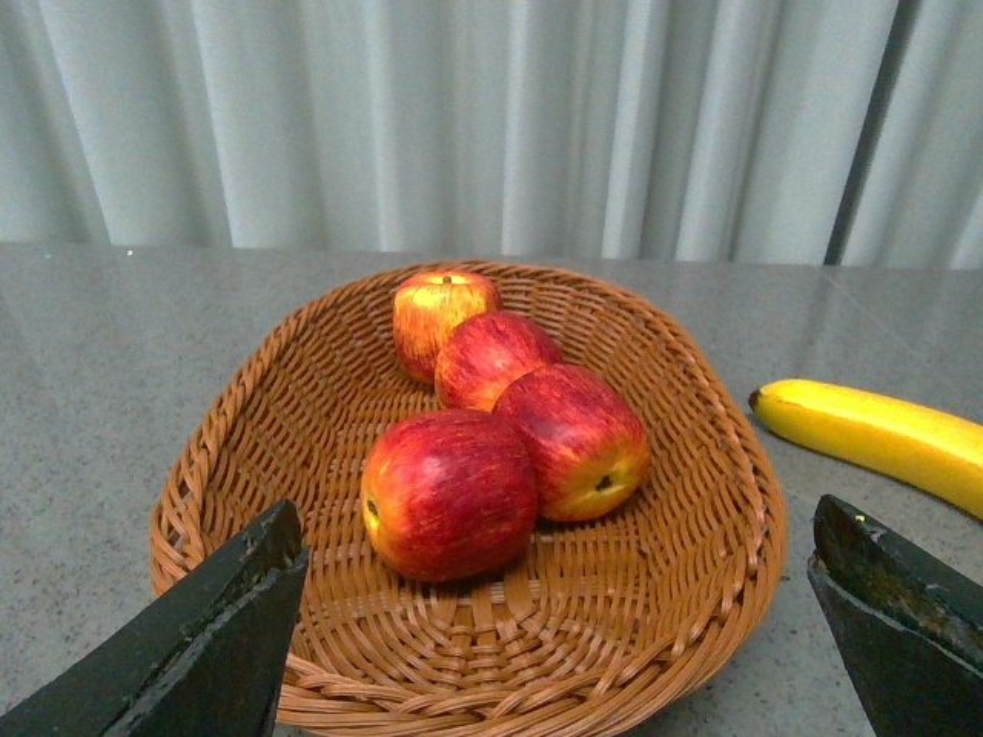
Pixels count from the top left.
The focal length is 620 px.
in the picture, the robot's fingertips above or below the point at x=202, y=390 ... Below.
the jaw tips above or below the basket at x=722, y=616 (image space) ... Above.
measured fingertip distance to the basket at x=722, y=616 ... 11.1 cm.
